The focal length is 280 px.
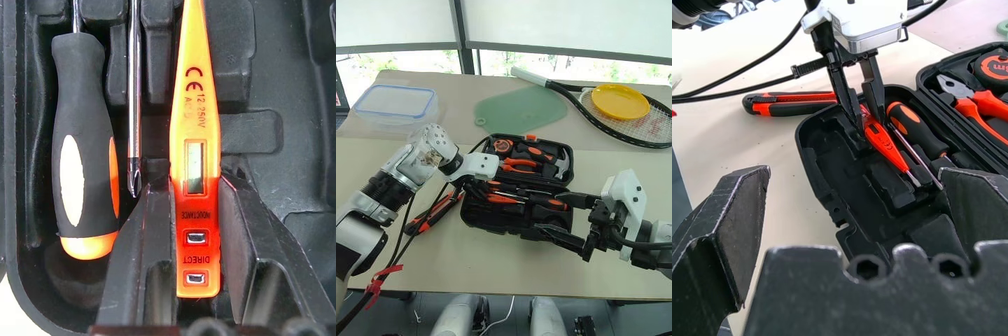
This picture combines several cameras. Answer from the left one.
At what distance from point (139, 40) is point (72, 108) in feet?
0.117

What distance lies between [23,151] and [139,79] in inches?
1.95

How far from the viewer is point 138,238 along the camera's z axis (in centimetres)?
6.6

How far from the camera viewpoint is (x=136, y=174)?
103mm

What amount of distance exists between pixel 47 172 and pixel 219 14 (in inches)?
3.46

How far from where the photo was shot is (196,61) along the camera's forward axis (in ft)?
0.310

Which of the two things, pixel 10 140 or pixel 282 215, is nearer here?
pixel 10 140

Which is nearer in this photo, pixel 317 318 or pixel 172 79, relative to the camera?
pixel 317 318

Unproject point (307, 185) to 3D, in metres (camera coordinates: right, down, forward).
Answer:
(0.060, 0.008, 0.117)

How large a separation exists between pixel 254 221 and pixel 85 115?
68 millimetres

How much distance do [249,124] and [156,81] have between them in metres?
0.044

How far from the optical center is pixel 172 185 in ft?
0.302

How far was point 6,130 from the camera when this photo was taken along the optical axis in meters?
0.095

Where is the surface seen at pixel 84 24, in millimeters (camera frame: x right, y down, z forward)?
(-32, -55, 106)

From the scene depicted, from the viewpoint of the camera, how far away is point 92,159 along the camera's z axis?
98 mm

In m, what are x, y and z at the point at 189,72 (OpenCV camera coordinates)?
(0.008, -0.033, 0.094)

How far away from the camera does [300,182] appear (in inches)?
4.61

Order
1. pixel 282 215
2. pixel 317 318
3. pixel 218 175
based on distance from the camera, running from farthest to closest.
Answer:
pixel 282 215
pixel 218 175
pixel 317 318

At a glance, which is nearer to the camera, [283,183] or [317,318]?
[317,318]

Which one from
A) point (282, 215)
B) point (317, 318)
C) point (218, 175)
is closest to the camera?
point (317, 318)

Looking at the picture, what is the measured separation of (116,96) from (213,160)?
44mm

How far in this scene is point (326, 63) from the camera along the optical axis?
113 millimetres

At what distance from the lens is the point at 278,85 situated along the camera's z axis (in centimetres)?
11.9
